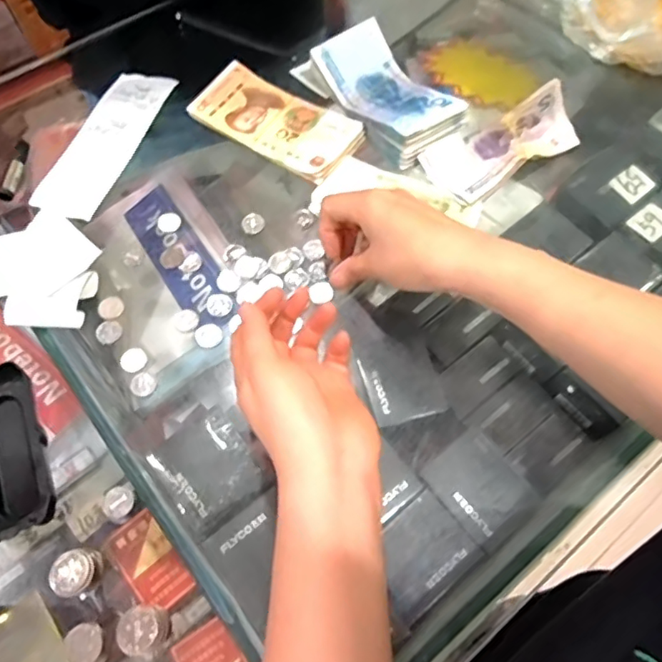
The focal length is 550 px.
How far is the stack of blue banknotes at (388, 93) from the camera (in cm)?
49.1
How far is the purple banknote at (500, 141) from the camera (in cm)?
46.9
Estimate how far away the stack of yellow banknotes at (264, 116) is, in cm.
49.3
